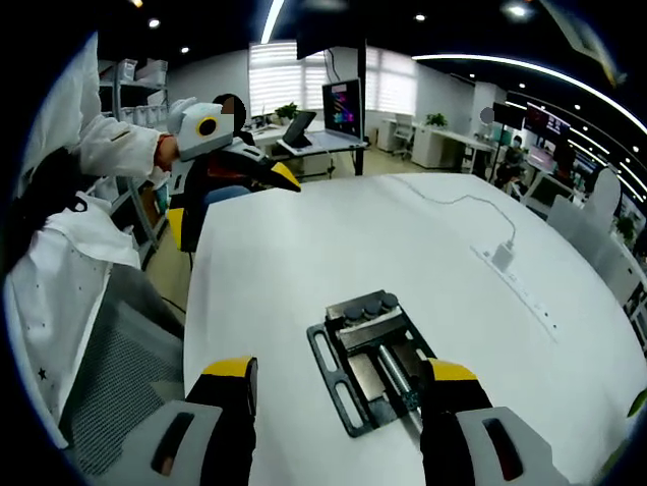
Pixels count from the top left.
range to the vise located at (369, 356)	20.8 centimetres.
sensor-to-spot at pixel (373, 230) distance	45.0 centimetres.
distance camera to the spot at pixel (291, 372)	21.7 centimetres.
